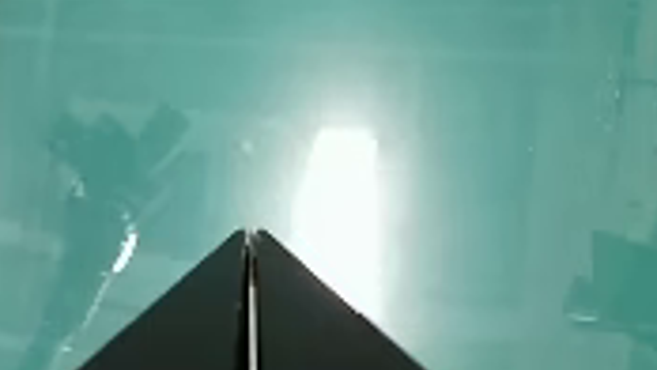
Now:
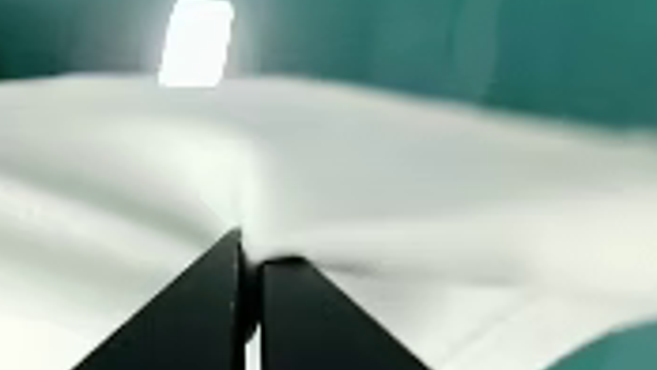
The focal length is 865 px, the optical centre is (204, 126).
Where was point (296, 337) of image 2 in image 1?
on the gripper
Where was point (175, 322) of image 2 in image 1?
on the gripper
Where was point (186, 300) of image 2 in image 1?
on the gripper
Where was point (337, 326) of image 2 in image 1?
on the gripper
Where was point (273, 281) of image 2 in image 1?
on the gripper
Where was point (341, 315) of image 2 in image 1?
on the gripper
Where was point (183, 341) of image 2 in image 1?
on the gripper
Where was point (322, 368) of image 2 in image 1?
on the gripper
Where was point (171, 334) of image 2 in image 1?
on the gripper
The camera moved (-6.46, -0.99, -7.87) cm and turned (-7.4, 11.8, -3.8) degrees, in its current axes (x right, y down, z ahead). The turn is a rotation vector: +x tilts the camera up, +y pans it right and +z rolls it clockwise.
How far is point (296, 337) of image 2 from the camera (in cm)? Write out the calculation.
Match in image 1: it moves with the camera, so can't triangulate
Depth ≈ 11.8 cm
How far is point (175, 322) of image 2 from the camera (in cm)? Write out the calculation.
Match in image 1: it moves with the camera, so can't triangulate
Depth ≈ 12.3 cm
